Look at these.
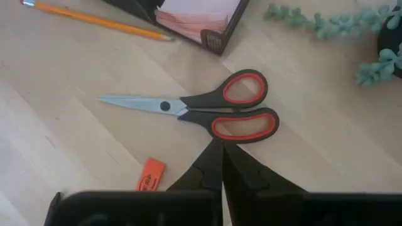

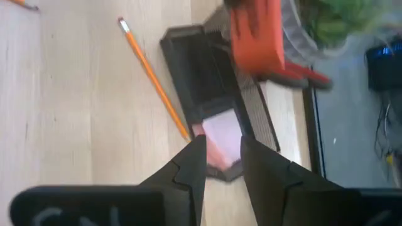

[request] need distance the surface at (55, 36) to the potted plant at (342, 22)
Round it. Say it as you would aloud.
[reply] thirty-three centimetres
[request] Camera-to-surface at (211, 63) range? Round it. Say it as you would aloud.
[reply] twenty-eight centimetres
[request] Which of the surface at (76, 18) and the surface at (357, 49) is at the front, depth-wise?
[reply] the surface at (76, 18)
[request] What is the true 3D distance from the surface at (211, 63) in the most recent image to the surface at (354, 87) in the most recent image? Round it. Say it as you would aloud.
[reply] two hundred forty-four centimetres
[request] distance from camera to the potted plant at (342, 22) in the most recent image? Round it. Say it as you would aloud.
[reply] twenty-four centimetres
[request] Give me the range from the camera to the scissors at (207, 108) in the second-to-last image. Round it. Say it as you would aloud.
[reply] twenty-two centimetres
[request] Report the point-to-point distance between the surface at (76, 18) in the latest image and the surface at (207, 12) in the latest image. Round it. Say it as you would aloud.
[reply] nineteen centimetres
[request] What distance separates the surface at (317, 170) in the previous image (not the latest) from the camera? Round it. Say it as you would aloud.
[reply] twenty-one centimetres
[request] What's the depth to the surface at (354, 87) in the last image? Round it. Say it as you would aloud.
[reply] two hundred twelve centimetres
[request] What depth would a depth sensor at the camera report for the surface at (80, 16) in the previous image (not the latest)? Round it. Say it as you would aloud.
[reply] twenty-three centimetres
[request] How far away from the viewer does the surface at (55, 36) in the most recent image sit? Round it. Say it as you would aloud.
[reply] twenty-three centimetres
